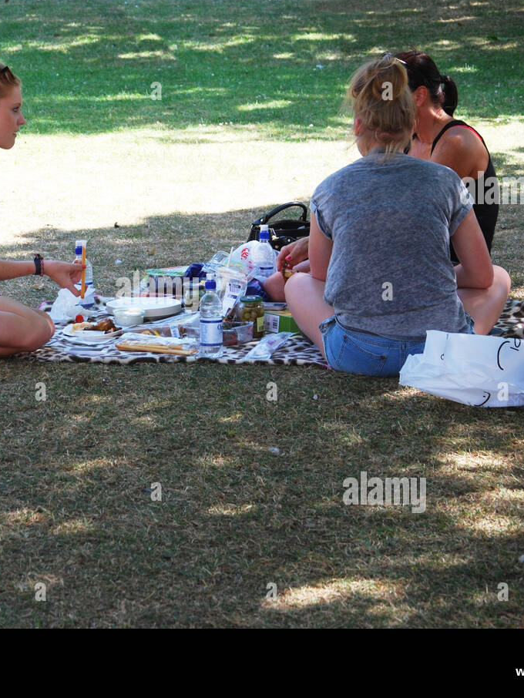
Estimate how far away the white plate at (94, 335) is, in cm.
537.5
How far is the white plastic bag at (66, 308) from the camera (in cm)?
580.9
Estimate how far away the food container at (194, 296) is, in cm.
585.5
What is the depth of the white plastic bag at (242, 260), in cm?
591.8
